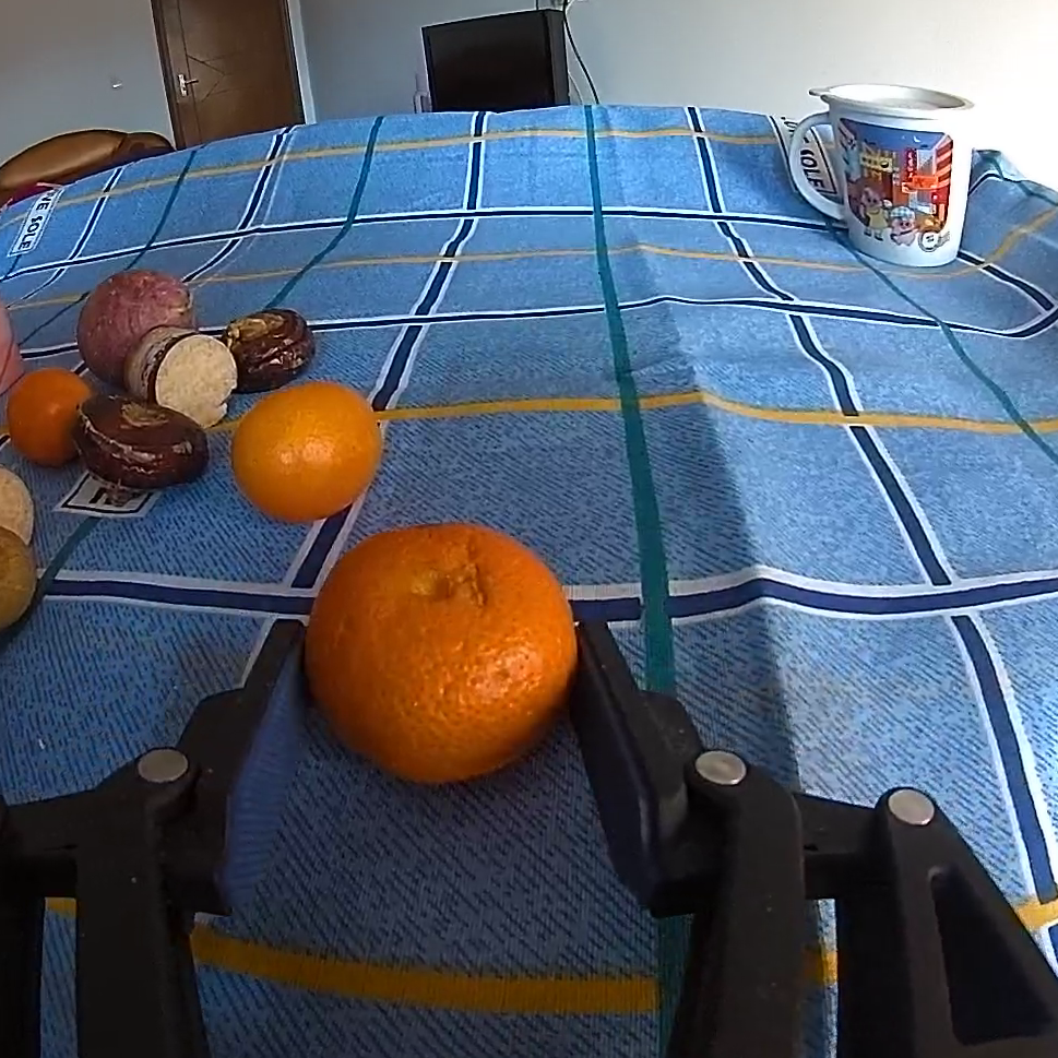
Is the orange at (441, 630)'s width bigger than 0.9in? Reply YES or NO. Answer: YES
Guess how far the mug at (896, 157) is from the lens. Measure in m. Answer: It's 0.268m away.
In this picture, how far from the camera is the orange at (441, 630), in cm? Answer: I'd estimate 9.7cm.
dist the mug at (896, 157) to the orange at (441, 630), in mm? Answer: Roughly 353mm.
